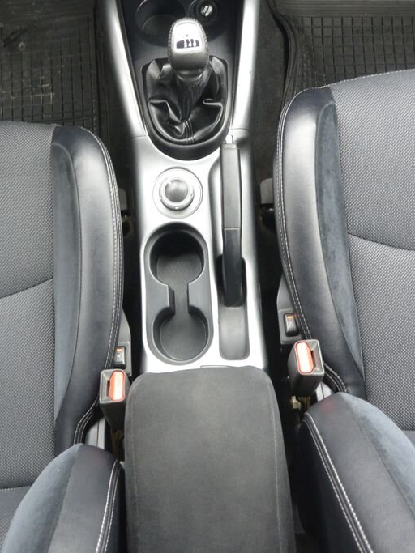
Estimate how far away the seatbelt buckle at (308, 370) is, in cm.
80.5
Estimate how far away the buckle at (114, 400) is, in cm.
81.1
